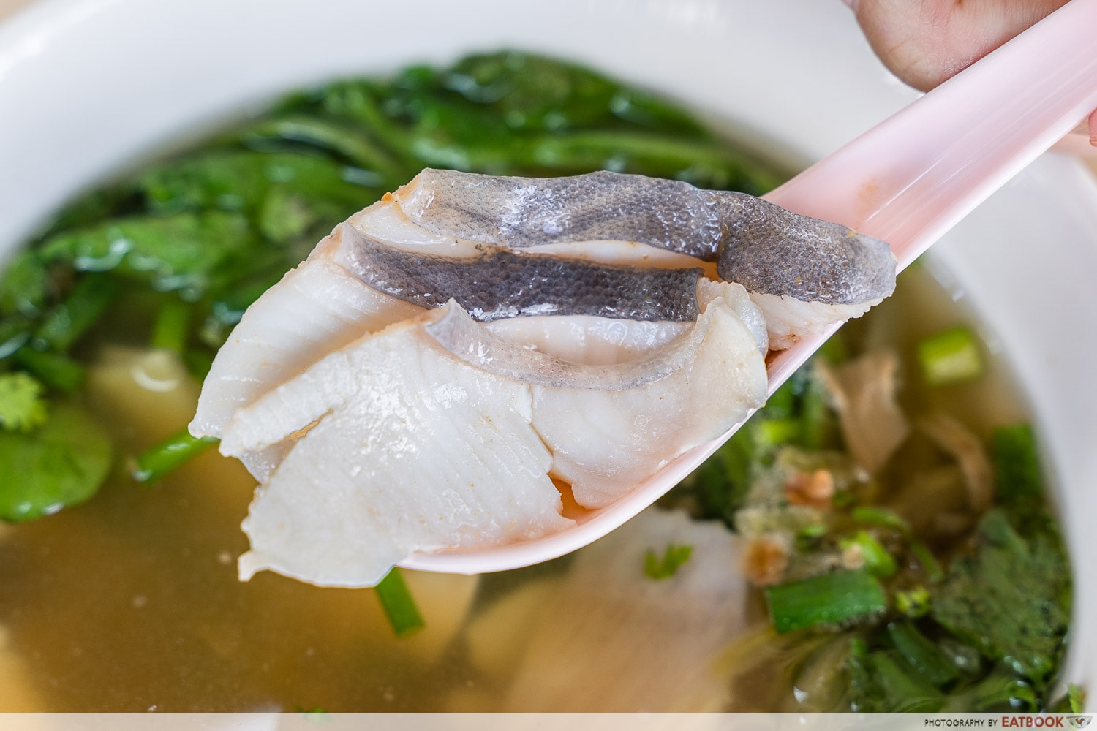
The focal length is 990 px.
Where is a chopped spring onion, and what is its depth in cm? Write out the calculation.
Pixel: (825, 599)
Edges: (769, 608), (883, 592)
Size in the image = √((883 − 769)² + (608 − 592)²) = 115 px
Physical size ≈ 1.6 cm
Depth = focal length × physical size / size in the image = 990 × 1.6 / 115 = 13.8 cm
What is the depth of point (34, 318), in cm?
15.3
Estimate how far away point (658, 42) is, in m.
0.168
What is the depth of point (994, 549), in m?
0.141
